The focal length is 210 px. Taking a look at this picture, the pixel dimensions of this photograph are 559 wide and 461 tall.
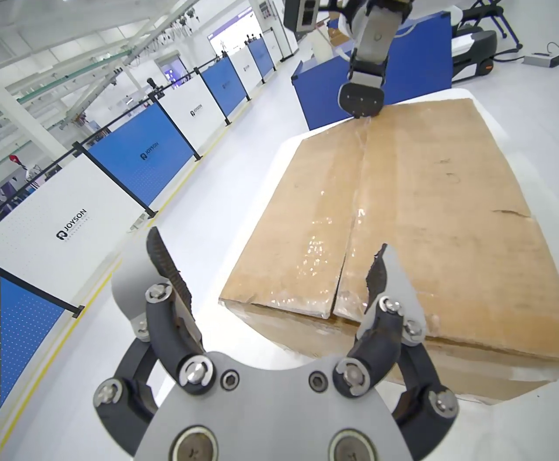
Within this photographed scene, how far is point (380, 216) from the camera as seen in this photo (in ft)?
0.60

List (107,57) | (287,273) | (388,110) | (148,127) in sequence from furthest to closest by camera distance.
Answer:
(107,57) → (148,127) → (388,110) → (287,273)

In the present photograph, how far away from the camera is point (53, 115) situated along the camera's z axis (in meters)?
5.87

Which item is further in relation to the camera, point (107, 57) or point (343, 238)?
point (107, 57)

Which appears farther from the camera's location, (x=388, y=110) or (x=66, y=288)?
(x=66, y=288)

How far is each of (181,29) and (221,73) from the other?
3840 mm

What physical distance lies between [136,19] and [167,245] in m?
7.97

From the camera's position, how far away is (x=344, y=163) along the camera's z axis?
0.853ft

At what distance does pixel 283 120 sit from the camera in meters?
3.24

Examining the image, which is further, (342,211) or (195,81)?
(195,81)

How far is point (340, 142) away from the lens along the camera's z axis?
0.980 feet

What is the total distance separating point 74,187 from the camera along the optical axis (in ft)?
7.12

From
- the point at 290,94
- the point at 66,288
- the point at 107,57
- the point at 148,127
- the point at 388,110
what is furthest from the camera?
the point at 107,57

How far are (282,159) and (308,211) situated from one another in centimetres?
54.4

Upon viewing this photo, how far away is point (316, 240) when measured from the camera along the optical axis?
0.20 metres

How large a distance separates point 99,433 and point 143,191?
2624 millimetres

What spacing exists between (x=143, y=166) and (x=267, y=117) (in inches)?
86.73

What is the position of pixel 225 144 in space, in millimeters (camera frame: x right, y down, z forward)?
(-828, -1626, 3699)

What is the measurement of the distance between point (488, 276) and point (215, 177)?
3029 millimetres

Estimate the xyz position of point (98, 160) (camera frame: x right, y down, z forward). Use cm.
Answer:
(-206.4, -89.8, 239.5)

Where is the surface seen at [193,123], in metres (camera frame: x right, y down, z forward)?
(-1.398, -2.002, 3.666)

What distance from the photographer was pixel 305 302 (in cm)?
15.9

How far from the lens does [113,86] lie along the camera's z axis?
20.605ft
